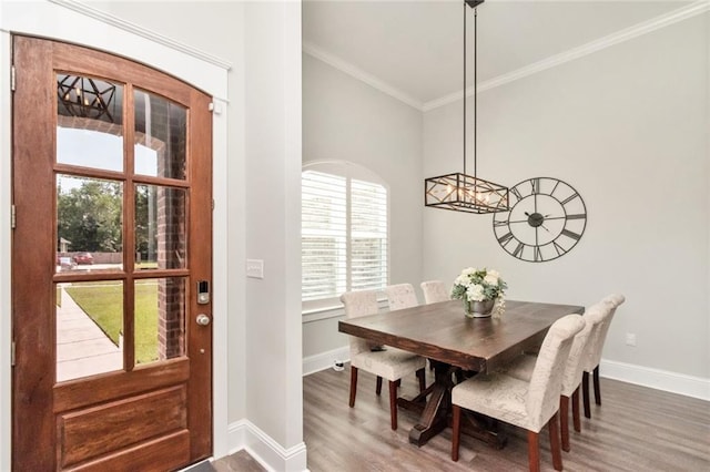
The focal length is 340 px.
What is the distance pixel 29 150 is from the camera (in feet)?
5.36

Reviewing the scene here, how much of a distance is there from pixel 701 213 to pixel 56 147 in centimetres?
495

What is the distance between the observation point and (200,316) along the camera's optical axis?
2.16m

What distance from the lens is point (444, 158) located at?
5148 millimetres

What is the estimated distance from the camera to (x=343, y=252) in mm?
4254

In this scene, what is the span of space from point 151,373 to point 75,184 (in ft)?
3.65

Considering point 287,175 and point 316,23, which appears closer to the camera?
point 287,175

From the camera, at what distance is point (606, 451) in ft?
7.61

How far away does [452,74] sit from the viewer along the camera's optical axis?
174 inches

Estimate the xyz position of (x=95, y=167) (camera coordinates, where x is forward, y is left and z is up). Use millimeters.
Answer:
(1816, 1370, 361)

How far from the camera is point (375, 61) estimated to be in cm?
412

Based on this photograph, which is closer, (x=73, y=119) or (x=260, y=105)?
(x=73, y=119)

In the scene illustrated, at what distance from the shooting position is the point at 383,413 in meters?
2.86

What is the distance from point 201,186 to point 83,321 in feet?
3.15

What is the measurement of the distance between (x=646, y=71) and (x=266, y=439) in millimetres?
4796

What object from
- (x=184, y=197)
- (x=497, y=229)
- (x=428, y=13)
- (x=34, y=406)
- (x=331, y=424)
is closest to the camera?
(x=34, y=406)

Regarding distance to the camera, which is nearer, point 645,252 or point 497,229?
point 645,252

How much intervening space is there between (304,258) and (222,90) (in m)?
2.01

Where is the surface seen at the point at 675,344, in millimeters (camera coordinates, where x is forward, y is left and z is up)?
(3330, -3104, -1049)

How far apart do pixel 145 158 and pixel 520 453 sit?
119 inches

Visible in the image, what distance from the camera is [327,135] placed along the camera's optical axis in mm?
4043

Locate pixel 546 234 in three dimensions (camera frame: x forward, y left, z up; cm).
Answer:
(412, -230, 2)

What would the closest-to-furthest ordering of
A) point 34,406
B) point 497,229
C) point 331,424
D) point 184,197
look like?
point 34,406
point 184,197
point 331,424
point 497,229
